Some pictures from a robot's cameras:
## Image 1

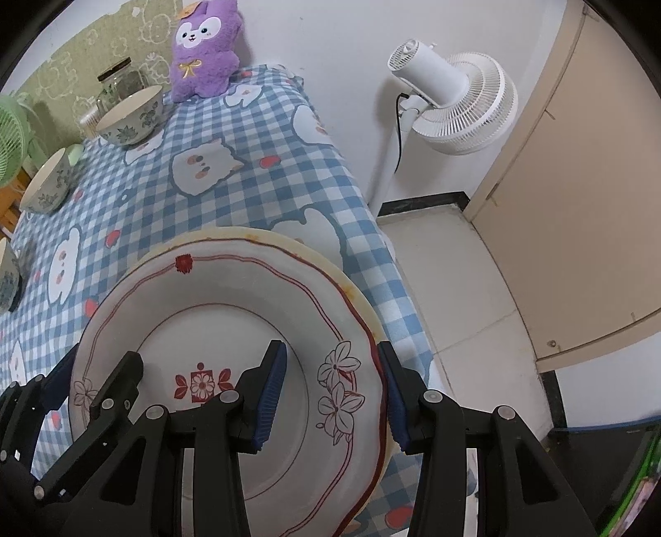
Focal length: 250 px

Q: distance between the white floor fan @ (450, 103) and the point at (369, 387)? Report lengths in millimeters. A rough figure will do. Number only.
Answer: 557
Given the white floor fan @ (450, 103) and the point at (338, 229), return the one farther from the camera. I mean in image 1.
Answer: white floor fan @ (450, 103)
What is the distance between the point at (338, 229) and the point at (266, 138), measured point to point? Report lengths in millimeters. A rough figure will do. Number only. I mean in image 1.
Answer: 158
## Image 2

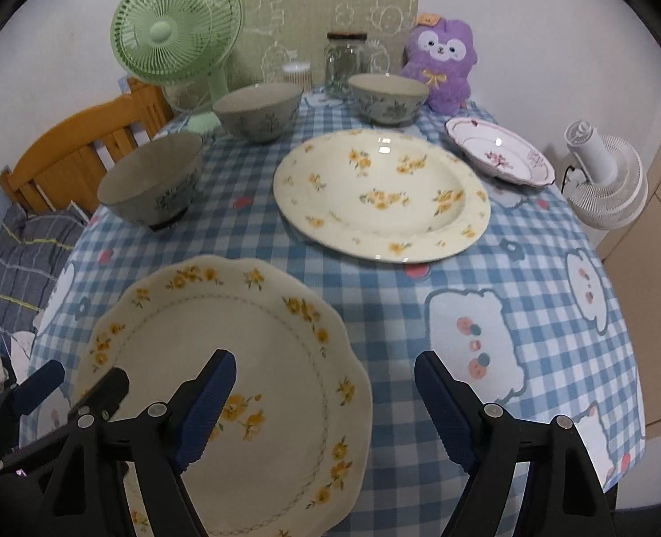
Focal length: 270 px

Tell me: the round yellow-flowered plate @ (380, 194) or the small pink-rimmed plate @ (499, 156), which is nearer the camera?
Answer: round yellow-flowered plate
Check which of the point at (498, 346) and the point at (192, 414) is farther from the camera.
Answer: point at (498, 346)
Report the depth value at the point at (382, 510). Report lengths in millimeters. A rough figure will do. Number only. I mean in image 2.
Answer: 115
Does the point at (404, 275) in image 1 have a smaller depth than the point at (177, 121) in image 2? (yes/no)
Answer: no
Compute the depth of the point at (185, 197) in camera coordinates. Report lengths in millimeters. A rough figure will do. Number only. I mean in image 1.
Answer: 218
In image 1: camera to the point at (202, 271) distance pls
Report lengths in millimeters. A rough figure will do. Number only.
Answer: 134
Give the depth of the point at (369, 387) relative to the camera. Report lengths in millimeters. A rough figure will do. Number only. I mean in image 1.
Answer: 94
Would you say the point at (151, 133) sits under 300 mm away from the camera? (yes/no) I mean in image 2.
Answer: no
